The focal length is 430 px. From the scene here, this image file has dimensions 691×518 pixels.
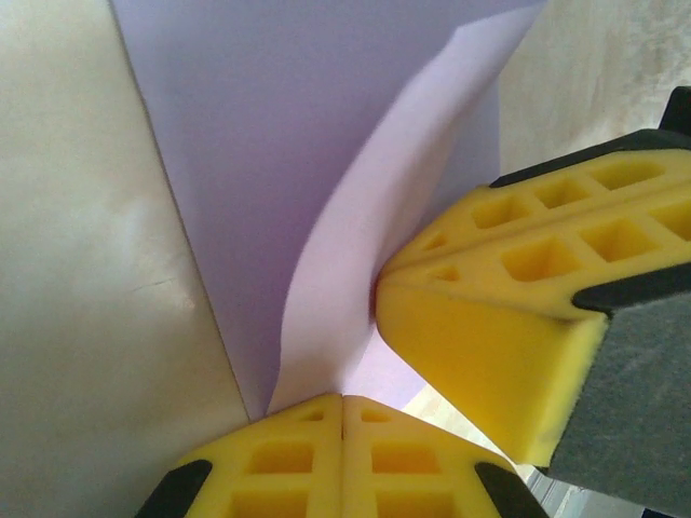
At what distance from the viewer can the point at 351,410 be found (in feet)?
0.269

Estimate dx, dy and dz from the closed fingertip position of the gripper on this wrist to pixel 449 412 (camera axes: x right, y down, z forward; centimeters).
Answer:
(3.5, 1.4, 4.3)

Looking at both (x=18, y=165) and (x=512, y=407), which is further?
(x=512, y=407)

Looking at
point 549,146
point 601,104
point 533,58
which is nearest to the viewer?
point 533,58

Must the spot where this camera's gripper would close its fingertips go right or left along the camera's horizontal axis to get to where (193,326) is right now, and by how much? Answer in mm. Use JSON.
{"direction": "left", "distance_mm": 24}

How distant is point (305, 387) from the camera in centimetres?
8.7

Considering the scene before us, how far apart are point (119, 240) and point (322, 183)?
3.7cm

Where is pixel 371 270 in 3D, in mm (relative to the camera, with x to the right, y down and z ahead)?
(7, 2, 95)

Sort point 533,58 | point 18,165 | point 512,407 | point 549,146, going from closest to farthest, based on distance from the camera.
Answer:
point 18,165 < point 512,407 < point 533,58 < point 549,146

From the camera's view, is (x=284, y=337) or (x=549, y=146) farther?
(x=549, y=146)

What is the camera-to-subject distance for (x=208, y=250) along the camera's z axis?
0.066 metres

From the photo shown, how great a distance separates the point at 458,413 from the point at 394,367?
4.7 centimetres

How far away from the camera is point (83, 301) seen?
0.181ft

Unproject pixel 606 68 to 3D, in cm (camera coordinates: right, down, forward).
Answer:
(11.4, -8.2, 17.8)

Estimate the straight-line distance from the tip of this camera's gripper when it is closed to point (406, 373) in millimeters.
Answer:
27

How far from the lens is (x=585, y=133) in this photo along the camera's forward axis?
0.175m

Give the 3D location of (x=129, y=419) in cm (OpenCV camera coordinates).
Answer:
(-3.1, 2.3, 6.2)

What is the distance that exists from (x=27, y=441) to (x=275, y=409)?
0.040 metres

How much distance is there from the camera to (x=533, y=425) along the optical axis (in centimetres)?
6.6

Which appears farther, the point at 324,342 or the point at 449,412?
the point at 449,412

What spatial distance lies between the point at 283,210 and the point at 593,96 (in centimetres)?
16.2

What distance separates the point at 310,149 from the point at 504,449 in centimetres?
6.3

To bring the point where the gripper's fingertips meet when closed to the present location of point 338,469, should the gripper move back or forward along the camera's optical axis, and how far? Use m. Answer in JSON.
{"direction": "back", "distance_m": 0.031}

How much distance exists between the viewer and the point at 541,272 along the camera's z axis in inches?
2.96

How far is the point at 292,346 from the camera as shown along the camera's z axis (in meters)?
0.082

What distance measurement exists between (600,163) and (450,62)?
0.135 feet

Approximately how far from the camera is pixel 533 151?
14.3 cm
